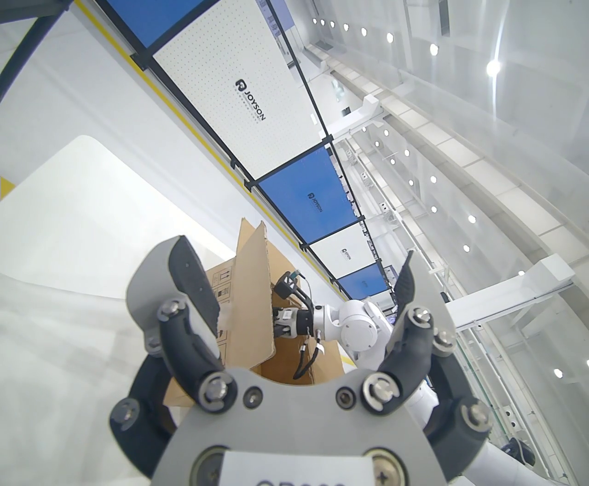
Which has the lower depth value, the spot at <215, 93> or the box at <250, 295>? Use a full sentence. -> Looking at the spot at <215, 93> and the box at <250, 295>, the camera sits closer to the box at <250, 295>.
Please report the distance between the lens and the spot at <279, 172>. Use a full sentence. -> Looking through the camera, the spot at <279, 172> is about 269 cm away.
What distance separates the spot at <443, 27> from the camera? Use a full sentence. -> The depth of the spot at <443, 27> is 469 cm.
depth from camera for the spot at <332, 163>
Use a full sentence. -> The spot at <332, 163> is at a depth of 271 cm.
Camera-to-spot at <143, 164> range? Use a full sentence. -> From the lens, the spot at <143, 164> is about 137 cm away.
